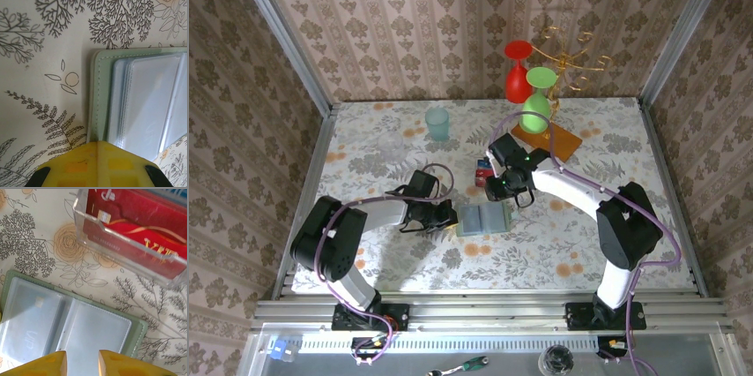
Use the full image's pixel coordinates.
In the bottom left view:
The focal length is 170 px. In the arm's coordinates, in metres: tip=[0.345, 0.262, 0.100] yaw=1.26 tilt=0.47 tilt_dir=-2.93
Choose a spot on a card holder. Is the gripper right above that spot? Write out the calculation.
Card holder: pixel (67, 333)
Where the gripper would land: (100, 326)
Offset right in the picture ≈ -0.036 m
Offset up in the picture ≈ -0.009 m
Picture right, in the arm's axes = (cos(yaw), sin(yaw)) = (cos(1.26), sin(1.26)) = (0.306, 0.952)
Picture up, in the arm's axes = (-sin(yaw), cos(yaw)) = (-0.952, 0.306)
Move = offset right * picture right + offset up * picture up = -0.036 * (0.306, 0.952) + (-0.009) * (-0.952, 0.306) = (-0.002, -0.037) m
Goal = tip + move = (0.345, 0.262) + (-0.002, -0.037) = (0.343, 0.225) m
Length of the move = sqrt((-0.002)^2 + (-0.037)^2) = 0.037 m
Lined up (within 0.02 m)? 0.037 >= 0.02, so no
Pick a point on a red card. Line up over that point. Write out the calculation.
Red card: pixel (145, 225)
Where the gripper would land: (100, 326)
Offset right in the picture ≈ 0.038 m
Offset up in the picture ≈ 0.084 m
Picture right, in the arm's axes = (cos(yaw), sin(yaw)) = (cos(1.26), sin(1.26)) = (0.306, 0.952)
Picture up, in the arm's axes = (-sin(yaw), cos(yaw)) = (-0.952, 0.306)
Move = offset right * picture right + offset up * picture up = 0.038 * (0.306, 0.952) + 0.084 * (-0.952, 0.306) = (-0.068, 0.062) m
Goal = tip + move = (0.345, 0.262) + (-0.068, 0.062) = (0.277, 0.324) m
Length of the move = sqrt((-0.068)^2 + 0.062^2) = 0.092 m
Already lined up (within 0.02 m)? 0.092 >= 0.02, so no
